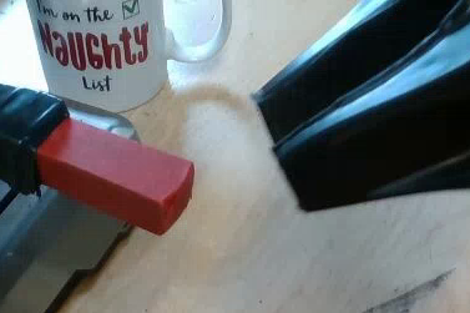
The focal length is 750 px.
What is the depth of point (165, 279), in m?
0.40
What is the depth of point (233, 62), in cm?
51.6
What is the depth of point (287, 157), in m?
0.20
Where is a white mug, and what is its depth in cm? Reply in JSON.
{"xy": [95, 21], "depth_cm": 43.1}
